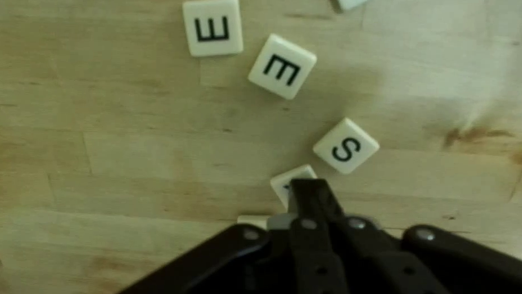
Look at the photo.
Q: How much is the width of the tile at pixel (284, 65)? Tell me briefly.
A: Width-wise, the tile at pixel (284, 65) comes in at 1.9 centimetres.
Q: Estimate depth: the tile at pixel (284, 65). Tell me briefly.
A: In camera coordinates, the tile at pixel (284, 65) has a depth of 14.6 centimetres.
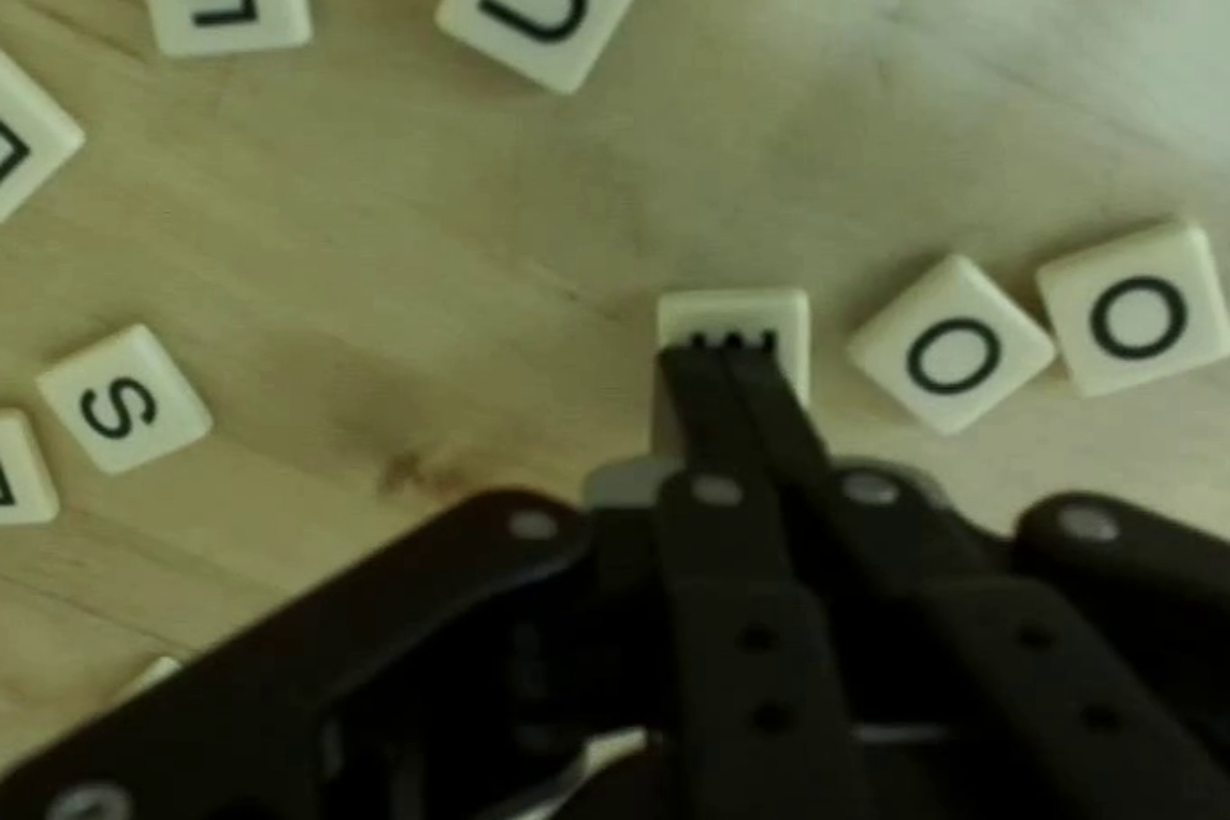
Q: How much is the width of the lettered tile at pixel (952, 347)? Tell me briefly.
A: Width-wise, the lettered tile at pixel (952, 347) comes in at 1.9 centimetres.
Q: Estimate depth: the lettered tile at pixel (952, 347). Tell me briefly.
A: In camera coordinates, the lettered tile at pixel (952, 347) has a depth of 16.8 centimetres.
